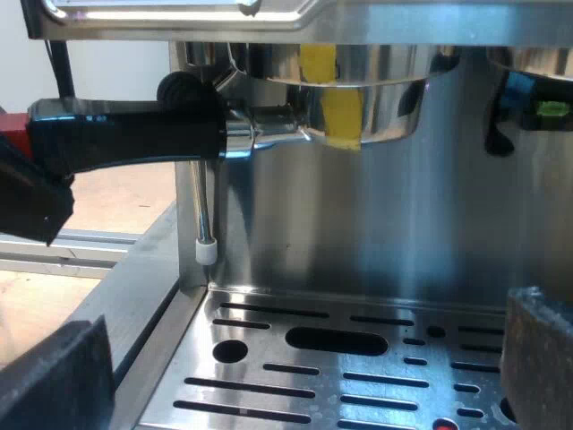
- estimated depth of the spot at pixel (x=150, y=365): 11.5 inches
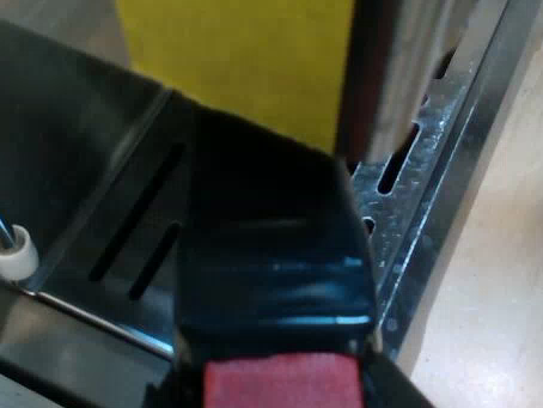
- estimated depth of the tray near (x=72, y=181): 10.2 inches
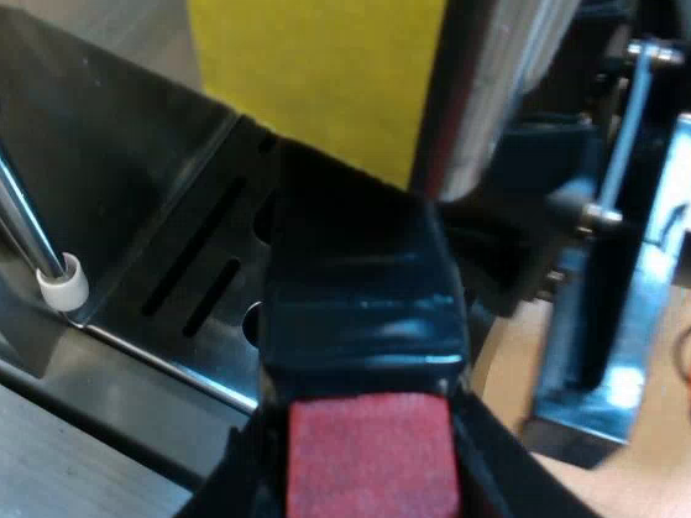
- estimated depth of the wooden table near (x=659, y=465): 11.8 inches
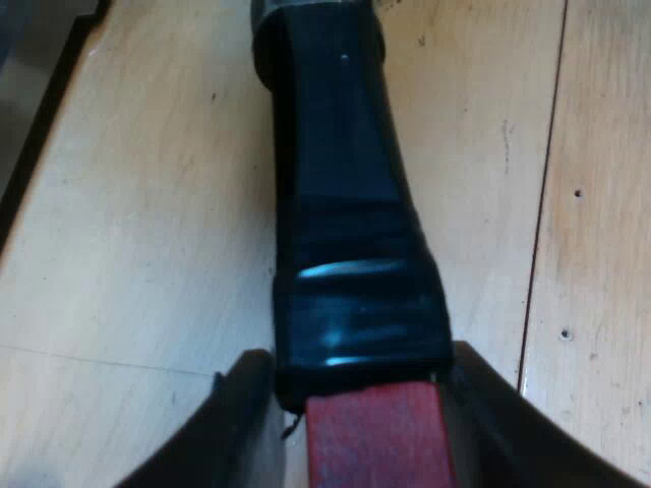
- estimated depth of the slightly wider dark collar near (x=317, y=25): 4.8 inches
